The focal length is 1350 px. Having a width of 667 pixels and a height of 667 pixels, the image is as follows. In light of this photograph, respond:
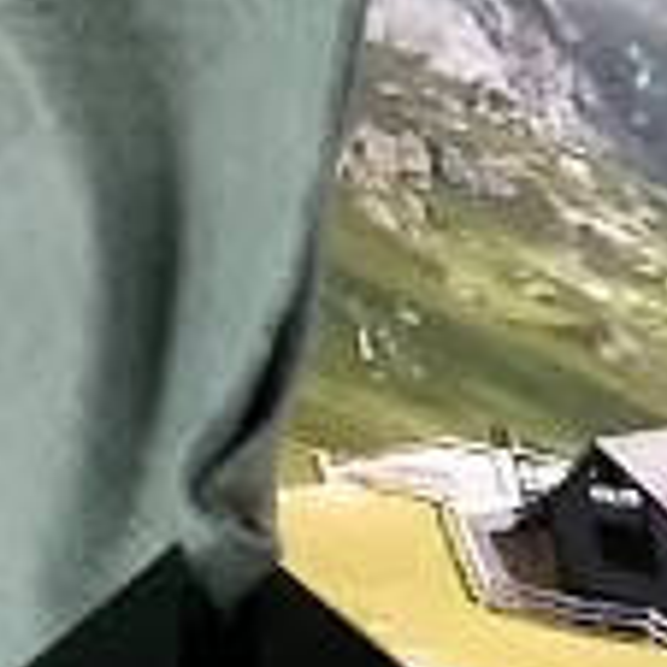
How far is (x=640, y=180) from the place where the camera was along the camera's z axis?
0.29m

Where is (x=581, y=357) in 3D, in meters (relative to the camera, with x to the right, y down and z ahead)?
(0.053, 0.005, 0.301)

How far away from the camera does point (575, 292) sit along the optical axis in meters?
0.30

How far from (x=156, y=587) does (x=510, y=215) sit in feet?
0.50

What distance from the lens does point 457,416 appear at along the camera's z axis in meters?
0.32

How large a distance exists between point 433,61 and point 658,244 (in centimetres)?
6.3

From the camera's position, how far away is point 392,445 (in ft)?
1.07

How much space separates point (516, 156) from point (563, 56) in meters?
0.02

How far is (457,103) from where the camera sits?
30.4cm

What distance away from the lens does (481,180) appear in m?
0.30

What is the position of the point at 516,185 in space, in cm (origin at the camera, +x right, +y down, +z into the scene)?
(3.9, -3.2, 30.1)

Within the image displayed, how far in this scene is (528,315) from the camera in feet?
1.00

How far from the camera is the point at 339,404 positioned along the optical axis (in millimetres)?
333

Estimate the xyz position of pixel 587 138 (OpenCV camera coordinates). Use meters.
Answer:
(0.052, -0.040, 0.292)

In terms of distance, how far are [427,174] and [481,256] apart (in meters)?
0.02

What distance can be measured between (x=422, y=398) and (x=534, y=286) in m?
0.04

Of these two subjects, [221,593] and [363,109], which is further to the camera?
[363,109]

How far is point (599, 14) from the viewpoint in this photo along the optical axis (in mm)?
286

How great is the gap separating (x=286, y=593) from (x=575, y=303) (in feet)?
0.47

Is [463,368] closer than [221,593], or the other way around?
[221,593]
